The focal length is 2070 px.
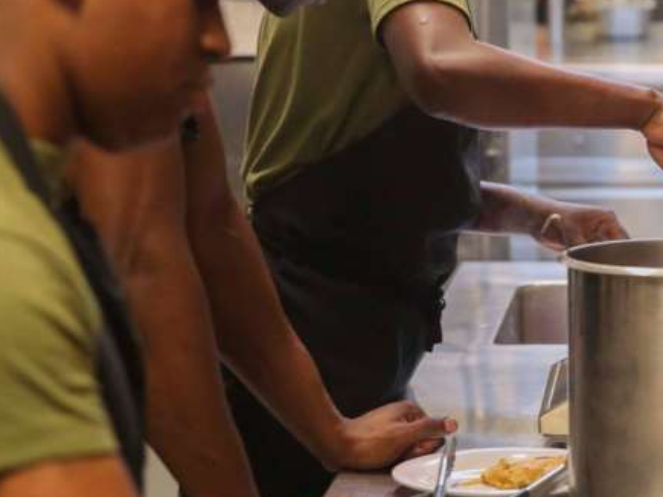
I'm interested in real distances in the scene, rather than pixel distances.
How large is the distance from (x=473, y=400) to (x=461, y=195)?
33cm

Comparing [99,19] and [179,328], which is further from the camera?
[179,328]

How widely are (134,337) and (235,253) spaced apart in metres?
0.94

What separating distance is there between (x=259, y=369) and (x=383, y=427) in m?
0.18

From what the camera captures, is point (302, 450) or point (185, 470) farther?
point (302, 450)

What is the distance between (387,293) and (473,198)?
232 millimetres

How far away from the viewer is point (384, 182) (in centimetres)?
322

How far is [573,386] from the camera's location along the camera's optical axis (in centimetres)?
230

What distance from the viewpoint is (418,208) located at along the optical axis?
3250 millimetres

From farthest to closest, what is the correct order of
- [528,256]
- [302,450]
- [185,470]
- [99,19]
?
[528,256], [302,450], [185,470], [99,19]

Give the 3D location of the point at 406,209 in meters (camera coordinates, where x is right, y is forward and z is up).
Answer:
(0.12, 3.23, 0.06)

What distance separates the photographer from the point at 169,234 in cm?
248

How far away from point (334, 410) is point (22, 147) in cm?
122

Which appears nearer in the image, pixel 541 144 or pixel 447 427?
pixel 447 427

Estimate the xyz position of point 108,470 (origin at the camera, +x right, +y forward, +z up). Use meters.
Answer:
(-0.16, 1.47, -0.16)

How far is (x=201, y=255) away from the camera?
2773 millimetres

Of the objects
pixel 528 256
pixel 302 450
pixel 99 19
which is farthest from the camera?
pixel 528 256

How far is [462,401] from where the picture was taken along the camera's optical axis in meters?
3.25

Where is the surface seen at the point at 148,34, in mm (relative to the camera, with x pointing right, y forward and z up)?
(-143, 1617, 167)

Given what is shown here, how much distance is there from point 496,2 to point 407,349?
284 centimetres

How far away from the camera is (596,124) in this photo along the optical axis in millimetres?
3207

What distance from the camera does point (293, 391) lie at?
2.77m

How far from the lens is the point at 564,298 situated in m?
4.12
